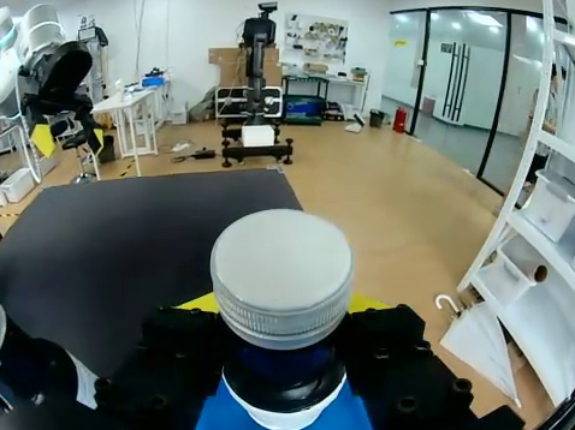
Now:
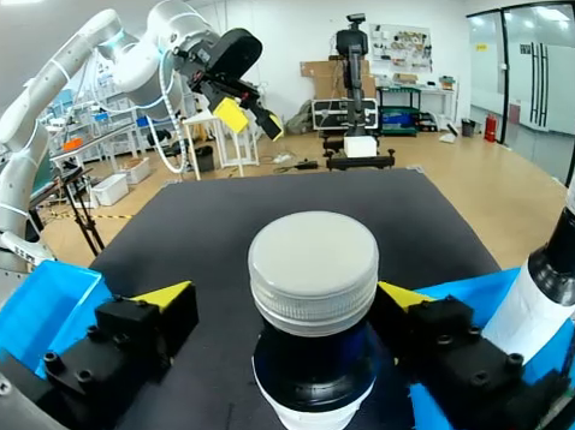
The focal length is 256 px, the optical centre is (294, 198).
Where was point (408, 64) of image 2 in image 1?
[320, 54]
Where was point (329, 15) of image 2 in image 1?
[244, 2]
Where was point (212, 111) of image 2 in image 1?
[30, 136]
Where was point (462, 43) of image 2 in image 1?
[380, 38]
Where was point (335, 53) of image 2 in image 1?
[241, 41]
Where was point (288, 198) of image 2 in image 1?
[133, 205]
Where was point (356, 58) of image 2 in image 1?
[261, 47]
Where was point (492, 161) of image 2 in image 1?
[399, 152]
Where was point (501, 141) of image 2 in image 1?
[410, 132]
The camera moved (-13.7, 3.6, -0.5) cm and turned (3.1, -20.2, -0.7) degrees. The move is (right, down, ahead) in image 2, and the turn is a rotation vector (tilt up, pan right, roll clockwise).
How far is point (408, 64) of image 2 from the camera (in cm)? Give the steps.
In image 1: (320, 54)
Lens distortion: too large to triangulate
Depth ≈ 356.1 cm
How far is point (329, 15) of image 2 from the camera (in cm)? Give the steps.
In image 1: (244, 2)
Lens distortion: too large to triangulate
Depth ≈ 329.6 cm
